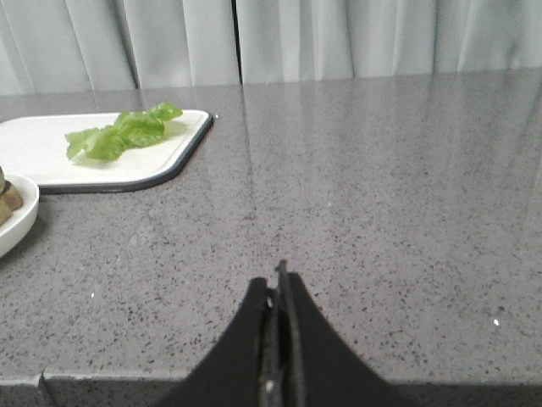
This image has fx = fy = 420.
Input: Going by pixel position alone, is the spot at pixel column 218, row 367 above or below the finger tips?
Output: below
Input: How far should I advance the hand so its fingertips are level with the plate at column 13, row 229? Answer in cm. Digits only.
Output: 16.4
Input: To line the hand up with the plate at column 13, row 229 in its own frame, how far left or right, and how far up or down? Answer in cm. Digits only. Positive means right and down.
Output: [-18.0, 5.4]
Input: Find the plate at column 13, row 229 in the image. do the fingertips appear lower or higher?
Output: lower
